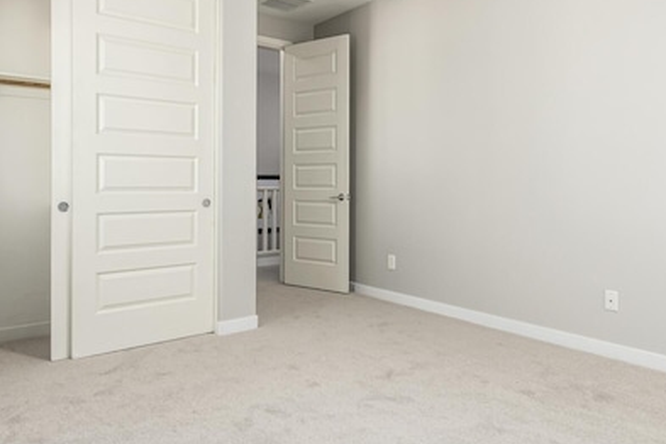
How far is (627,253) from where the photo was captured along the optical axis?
319 cm

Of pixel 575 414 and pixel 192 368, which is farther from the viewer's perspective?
pixel 192 368

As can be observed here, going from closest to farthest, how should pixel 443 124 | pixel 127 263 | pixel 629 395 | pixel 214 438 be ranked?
pixel 214 438
pixel 629 395
pixel 127 263
pixel 443 124

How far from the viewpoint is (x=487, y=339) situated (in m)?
3.62

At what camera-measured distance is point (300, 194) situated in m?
5.24

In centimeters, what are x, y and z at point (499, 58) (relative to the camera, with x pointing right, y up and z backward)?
(118, 118, -378)

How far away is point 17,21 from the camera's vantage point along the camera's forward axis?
329 centimetres

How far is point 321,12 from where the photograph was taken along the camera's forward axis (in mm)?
5058

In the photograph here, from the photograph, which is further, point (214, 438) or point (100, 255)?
point (100, 255)

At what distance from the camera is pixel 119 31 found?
3088 millimetres

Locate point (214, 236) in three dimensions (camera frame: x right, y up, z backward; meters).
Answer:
(-0.80, -0.09, -3.59)

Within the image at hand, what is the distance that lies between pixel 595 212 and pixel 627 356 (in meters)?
0.84

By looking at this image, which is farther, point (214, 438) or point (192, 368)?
point (192, 368)

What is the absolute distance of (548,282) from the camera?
3.60 metres

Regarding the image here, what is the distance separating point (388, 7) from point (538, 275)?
2588 millimetres

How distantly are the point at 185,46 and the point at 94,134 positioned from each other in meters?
0.83

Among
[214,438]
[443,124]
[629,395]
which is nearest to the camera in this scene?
[214,438]

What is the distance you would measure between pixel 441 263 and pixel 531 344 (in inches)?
38.9

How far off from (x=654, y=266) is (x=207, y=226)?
8.78 ft

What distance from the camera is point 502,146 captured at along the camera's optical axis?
3.81 m

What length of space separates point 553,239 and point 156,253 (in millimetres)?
2545

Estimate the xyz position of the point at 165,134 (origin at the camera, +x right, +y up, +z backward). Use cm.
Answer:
(-107, 56, -333)

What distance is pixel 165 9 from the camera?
3.25 meters
